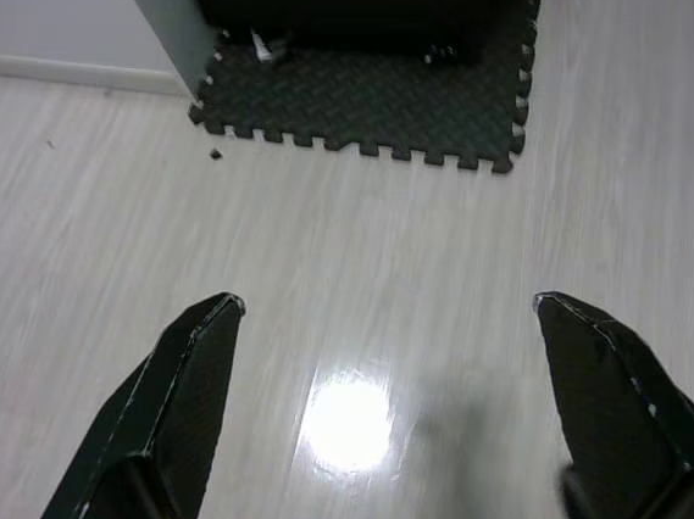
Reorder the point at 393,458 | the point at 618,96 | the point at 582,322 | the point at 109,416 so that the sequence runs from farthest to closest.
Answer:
the point at 618,96
the point at 393,458
the point at 582,322
the point at 109,416

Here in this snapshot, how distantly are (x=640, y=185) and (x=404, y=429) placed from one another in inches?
19.80

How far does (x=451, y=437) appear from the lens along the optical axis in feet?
2.209

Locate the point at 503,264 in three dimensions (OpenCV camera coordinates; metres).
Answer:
(0.232, 0.008, 0.744)

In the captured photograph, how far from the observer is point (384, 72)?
86.6 centimetres

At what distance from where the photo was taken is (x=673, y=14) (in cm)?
84.5

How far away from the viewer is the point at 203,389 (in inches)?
3.42

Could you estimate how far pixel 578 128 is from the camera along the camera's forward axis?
803 mm

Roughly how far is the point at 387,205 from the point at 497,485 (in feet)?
1.403

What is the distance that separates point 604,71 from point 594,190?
8.97 inches

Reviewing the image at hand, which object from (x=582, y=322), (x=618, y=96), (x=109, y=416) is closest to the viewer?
(x=109, y=416)

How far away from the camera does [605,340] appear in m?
0.085

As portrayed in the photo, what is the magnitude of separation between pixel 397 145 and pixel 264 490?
0.552 meters

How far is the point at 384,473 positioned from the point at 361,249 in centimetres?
32.2

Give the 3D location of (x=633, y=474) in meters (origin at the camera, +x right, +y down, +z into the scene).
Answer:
(0.043, 0.032, 0.075)

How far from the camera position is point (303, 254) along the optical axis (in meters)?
0.797

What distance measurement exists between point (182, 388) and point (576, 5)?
102.6 cm

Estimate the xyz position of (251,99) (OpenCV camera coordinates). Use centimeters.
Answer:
(-16.7, -28.4, 89.7)

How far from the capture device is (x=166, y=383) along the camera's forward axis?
7.7cm

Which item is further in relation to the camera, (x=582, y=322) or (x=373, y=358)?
(x=373, y=358)

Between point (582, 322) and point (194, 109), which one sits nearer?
point (582, 322)

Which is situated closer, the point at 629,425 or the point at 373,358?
the point at 629,425

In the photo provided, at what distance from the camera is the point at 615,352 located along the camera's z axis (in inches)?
3.22
